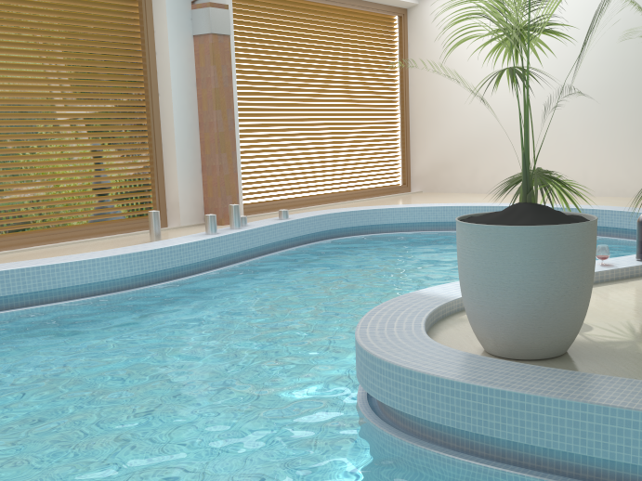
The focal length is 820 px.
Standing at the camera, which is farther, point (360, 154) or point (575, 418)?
point (360, 154)

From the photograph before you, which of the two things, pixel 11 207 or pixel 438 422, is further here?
pixel 11 207

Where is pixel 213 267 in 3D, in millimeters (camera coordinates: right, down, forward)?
(-1068, 276, 8302)

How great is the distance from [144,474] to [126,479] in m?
0.07

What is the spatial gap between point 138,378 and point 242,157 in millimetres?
6724

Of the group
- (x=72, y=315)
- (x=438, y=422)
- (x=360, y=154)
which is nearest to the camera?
(x=438, y=422)

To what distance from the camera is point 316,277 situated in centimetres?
761

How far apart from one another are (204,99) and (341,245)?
231 centimetres

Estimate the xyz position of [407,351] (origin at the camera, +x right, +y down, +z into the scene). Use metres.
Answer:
(0.39, 0.50, 3.70)

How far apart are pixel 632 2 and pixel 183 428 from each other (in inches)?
366

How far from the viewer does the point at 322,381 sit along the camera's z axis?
14.6 feet

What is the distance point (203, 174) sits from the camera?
9.92 meters

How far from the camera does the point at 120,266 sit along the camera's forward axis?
7183mm

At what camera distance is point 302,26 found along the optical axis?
12.0 meters

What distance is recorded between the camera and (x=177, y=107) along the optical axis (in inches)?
378

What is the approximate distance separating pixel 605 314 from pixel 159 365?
8.54 feet

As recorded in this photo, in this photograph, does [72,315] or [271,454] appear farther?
[72,315]

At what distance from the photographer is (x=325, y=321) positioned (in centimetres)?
582

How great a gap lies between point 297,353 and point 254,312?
127 centimetres

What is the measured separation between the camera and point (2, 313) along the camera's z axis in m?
6.57

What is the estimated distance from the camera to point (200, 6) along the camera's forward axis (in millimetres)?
9593

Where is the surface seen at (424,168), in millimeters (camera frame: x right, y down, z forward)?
(1731, -1206, 13769)

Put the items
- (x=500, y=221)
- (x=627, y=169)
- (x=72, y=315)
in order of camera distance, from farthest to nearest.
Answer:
(x=627, y=169) > (x=72, y=315) > (x=500, y=221)
